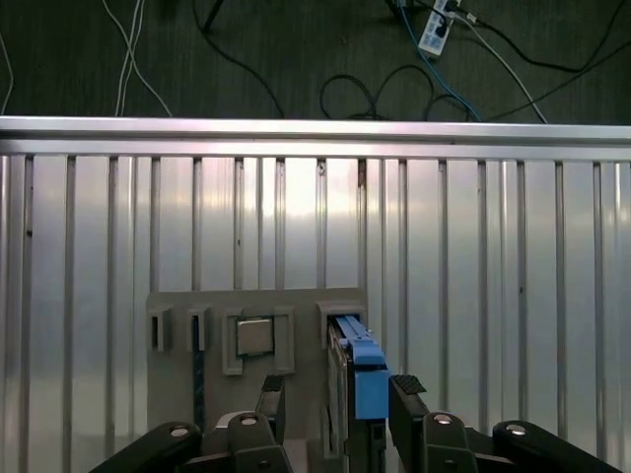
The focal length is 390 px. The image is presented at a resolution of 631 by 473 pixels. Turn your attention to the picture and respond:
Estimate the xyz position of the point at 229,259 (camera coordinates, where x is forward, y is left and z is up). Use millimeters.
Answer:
(376, 81, -18)

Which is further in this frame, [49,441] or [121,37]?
[121,37]

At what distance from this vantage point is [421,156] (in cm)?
38.6

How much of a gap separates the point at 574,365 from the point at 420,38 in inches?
45.17

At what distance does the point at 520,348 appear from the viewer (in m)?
0.386

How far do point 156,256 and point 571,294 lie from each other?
412mm

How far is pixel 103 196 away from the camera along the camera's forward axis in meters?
0.372

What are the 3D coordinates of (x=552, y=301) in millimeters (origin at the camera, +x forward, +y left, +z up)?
(388, -239, -60)

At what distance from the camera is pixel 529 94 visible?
4.141 ft

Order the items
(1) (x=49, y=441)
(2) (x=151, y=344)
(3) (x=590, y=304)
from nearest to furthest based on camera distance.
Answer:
(2) (x=151, y=344) < (1) (x=49, y=441) < (3) (x=590, y=304)

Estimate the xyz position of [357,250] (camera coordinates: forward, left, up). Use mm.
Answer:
(382, -43, -10)

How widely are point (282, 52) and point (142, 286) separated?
106.4cm

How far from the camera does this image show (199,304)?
1.191ft

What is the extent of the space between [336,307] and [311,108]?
999 mm

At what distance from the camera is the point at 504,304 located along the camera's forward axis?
0.387 meters

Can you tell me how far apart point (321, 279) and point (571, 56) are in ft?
4.559

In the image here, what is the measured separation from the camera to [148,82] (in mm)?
1207

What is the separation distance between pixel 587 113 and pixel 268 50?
1057 millimetres

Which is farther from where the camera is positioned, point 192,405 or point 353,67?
point 353,67

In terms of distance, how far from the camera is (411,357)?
14.96 inches

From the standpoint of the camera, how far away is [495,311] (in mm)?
386

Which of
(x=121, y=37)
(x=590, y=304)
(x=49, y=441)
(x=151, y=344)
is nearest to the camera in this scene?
(x=151, y=344)
